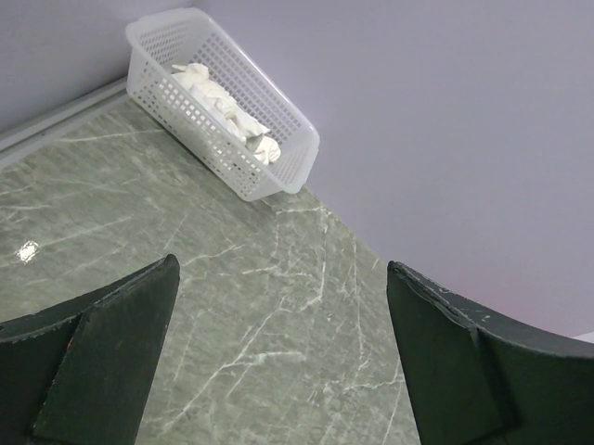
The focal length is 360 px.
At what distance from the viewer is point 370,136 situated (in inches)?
29.85

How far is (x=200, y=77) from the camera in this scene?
0.67m

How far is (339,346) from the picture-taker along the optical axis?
2.124 feet

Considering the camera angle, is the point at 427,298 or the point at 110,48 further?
the point at 110,48

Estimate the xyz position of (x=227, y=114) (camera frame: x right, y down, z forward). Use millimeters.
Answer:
(-116, -189, 620)

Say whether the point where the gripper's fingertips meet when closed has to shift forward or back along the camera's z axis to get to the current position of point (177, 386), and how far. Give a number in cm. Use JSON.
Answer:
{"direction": "forward", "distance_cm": 26.3}

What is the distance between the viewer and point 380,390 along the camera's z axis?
66.6cm

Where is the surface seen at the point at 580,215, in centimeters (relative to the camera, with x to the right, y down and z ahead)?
(59.8, -2.0, 75.4)

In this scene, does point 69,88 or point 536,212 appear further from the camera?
point 536,212

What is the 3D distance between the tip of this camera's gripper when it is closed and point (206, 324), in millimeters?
367

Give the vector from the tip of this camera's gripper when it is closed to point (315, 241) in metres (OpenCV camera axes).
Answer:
(0.046, 0.017, 0.610)

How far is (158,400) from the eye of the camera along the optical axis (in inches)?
15.39

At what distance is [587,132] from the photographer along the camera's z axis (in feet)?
2.16

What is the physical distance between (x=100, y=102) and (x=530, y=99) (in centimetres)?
73.1

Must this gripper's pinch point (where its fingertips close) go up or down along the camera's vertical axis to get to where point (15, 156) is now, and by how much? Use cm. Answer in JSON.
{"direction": "up", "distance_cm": 9.6}

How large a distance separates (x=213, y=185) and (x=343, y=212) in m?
0.36

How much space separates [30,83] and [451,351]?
1.707 ft

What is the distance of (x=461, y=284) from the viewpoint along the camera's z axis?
3.045 ft

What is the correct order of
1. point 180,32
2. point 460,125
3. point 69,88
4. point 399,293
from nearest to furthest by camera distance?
point 399,293 → point 69,88 → point 180,32 → point 460,125

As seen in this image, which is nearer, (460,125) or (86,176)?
(86,176)

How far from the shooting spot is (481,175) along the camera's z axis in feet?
2.47

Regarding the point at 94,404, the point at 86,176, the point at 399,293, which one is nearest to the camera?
the point at 94,404

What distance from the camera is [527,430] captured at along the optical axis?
0.06 metres

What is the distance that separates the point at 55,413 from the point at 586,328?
1.19 meters

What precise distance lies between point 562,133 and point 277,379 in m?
0.67

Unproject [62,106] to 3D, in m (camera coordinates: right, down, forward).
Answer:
(-0.330, -0.168, 0.509)

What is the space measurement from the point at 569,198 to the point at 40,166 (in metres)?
0.92
